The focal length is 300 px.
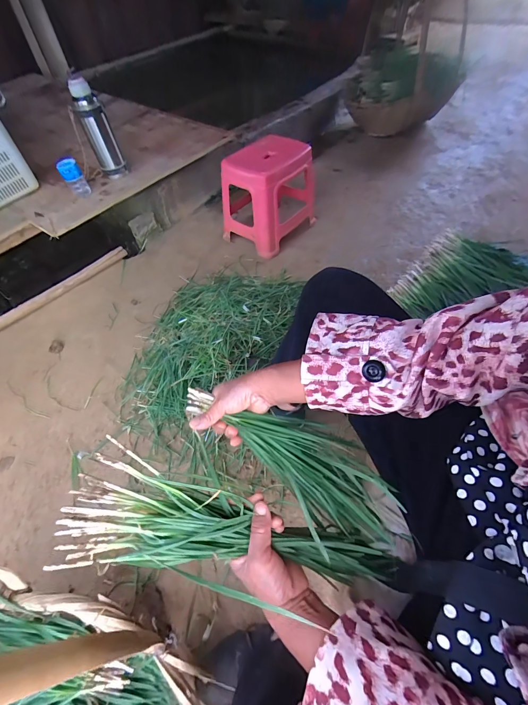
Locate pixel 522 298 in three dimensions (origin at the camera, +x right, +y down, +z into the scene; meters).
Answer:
(0.218, -0.046, 0.253)

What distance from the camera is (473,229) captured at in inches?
49.67

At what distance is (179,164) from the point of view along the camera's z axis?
1.257 metres

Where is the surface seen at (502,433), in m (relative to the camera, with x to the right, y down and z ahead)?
(0.270, 0.092, 0.340)

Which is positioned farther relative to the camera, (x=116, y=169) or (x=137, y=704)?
(x=116, y=169)

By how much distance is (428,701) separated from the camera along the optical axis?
23.1cm

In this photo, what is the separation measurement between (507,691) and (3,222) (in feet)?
5.121

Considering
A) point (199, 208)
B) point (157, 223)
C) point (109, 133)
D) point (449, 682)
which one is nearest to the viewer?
point (449, 682)

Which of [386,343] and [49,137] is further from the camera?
[49,137]

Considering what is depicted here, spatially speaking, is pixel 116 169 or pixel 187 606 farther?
pixel 116 169

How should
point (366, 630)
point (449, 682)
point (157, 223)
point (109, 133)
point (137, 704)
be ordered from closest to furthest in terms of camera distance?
1. point (449, 682)
2. point (366, 630)
3. point (137, 704)
4. point (109, 133)
5. point (157, 223)

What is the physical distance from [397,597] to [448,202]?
1.649 m

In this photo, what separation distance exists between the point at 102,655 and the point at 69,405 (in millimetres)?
712

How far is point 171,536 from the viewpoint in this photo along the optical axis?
1.078 feet

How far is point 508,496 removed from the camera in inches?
11.84

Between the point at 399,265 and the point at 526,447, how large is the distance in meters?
1.017

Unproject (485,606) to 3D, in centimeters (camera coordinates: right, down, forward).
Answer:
(18.7, 21.4, 25.3)

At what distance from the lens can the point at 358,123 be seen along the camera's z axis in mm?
2082

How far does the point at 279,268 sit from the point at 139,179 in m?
0.683

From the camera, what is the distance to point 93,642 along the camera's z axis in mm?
308

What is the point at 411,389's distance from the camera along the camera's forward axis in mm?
336

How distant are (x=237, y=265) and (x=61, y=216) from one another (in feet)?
2.106

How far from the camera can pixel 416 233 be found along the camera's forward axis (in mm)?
1325
